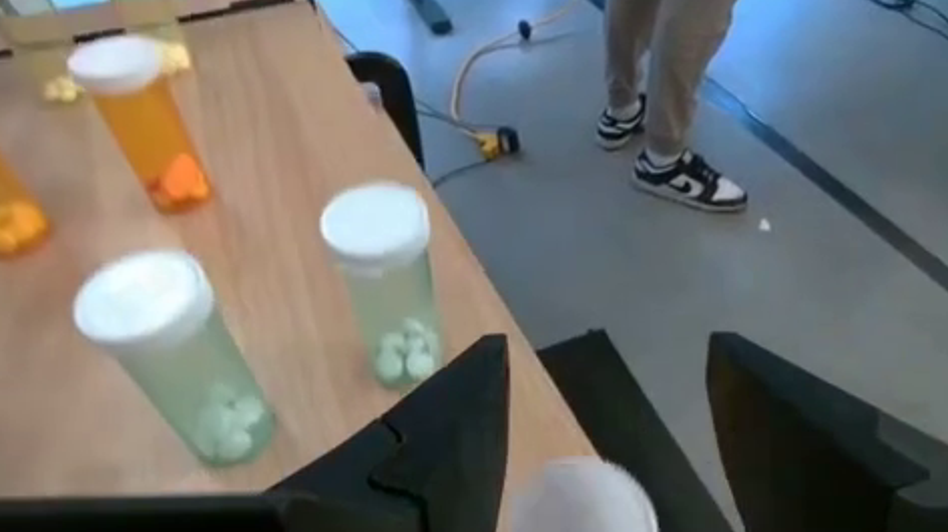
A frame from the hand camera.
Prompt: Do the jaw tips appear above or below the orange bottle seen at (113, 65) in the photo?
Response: below

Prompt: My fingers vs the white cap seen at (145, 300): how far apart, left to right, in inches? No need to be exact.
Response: left: 4 in

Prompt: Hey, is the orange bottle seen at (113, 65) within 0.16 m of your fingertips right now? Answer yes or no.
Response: no

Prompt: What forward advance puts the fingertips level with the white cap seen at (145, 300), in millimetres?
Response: 32 mm

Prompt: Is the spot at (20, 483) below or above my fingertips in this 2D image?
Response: below

